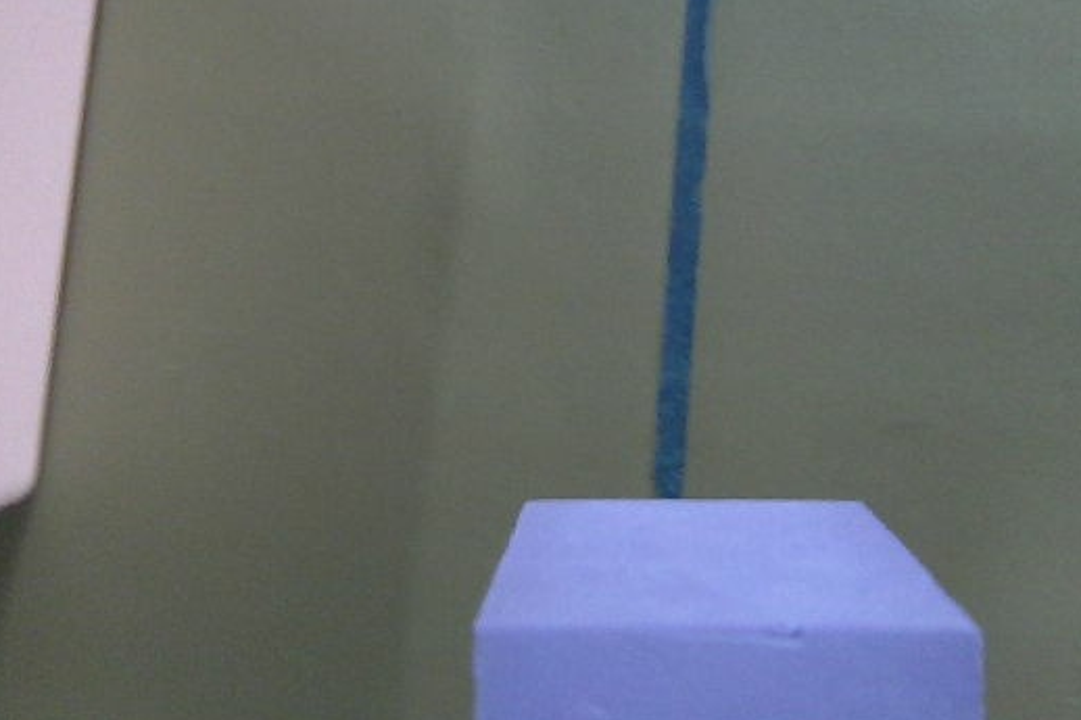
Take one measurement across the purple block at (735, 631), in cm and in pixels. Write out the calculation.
Real size ~ 5.2 cm
Edge pixels: (474, 631), (979, 631)
Apparent size = 979 - 474 = 505 px
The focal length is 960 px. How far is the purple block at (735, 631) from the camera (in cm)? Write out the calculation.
Depth = focal length * real size / apparent size = 960 * 5.2 / 505 = 9.9 cm
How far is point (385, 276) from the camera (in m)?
0.321
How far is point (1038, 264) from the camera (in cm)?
28.6
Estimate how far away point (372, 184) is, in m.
0.323
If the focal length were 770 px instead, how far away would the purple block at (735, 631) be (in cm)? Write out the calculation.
Depth = focal length * real size / apparent size = 770 * 5.2 / 505 = 7.9 cm
